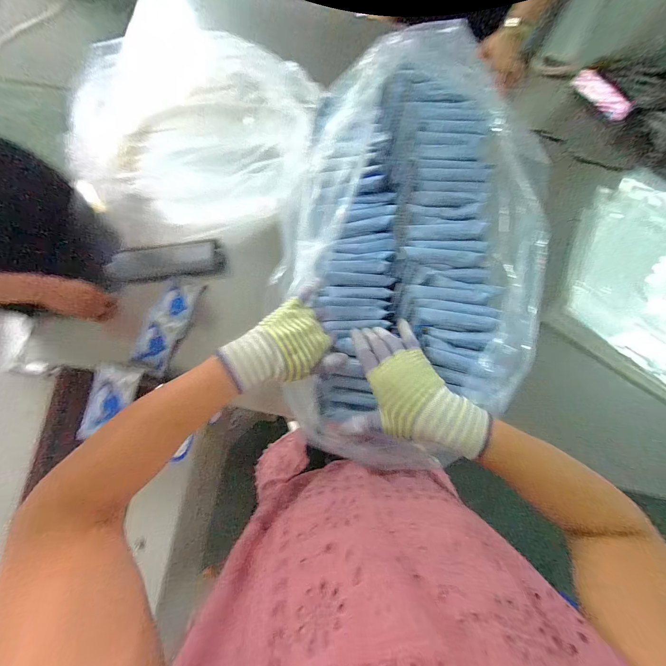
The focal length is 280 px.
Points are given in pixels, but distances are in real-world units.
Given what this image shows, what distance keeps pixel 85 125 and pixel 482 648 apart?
39.90 inches

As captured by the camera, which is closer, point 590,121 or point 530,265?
point 530,265

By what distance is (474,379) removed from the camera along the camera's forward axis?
1.231ft

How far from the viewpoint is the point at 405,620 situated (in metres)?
0.172

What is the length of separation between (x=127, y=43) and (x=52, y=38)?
161.3cm

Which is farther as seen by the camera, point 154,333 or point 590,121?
point 590,121

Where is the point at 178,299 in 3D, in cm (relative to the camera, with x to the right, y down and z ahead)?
(-36.3, -8.0, 66.3)

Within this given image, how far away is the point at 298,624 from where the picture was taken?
18.6cm

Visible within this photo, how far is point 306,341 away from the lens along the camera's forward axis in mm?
334

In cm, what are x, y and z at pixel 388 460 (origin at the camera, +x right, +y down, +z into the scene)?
(6.7, 15.3, 33.6)

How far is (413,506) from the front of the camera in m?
0.271

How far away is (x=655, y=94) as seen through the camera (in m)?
0.646

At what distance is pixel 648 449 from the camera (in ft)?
2.352

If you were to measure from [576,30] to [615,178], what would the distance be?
411mm

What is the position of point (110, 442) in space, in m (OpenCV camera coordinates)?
(-0.193, 0.096, 0.245)

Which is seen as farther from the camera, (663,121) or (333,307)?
(663,121)

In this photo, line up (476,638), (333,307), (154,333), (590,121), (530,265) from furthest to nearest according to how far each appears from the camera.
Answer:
(590,121), (154,333), (333,307), (530,265), (476,638)

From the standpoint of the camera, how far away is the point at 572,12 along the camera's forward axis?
0.732 metres

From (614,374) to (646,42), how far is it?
2.448ft

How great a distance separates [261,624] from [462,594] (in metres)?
0.141

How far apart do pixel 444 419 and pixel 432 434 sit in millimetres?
21

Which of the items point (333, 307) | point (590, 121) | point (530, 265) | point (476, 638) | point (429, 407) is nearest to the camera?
point (476, 638)

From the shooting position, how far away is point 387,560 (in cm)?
20.6
